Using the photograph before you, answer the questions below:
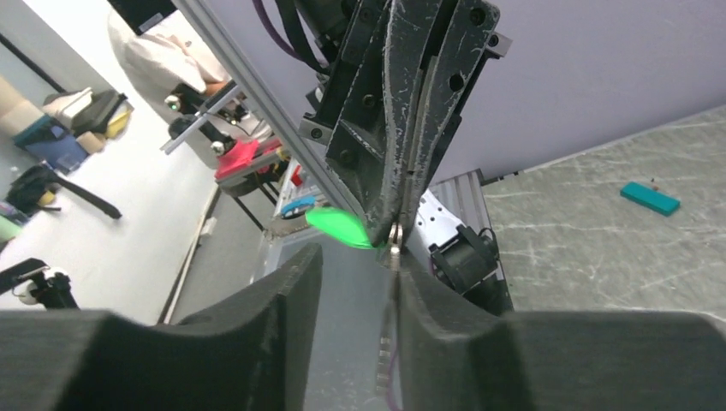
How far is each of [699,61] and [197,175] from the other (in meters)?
3.261

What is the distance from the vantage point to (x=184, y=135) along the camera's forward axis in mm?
787

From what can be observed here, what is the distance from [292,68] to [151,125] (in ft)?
9.019

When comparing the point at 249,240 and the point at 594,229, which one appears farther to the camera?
the point at 249,240

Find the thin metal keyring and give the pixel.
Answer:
[394,235]

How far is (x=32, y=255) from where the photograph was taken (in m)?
1.869

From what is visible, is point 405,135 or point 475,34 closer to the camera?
point 405,135

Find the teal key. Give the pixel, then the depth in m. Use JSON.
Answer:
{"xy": [651, 198], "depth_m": 0.566}

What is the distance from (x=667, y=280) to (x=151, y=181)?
2.976 meters

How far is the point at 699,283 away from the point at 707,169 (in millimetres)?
207

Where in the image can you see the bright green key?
(339, 226)

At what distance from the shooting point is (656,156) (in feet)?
2.052

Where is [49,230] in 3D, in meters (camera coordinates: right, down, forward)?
(-1.723, 0.145, 1.974)

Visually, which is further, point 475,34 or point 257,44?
point 257,44

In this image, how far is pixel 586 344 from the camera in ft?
0.104

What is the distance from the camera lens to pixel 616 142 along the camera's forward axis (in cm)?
68.4

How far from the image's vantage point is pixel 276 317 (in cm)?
8.1

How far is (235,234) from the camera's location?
268.2 cm

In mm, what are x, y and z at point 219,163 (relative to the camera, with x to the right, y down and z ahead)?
(-564, -150, 1392)

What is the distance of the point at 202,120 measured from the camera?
2.639ft
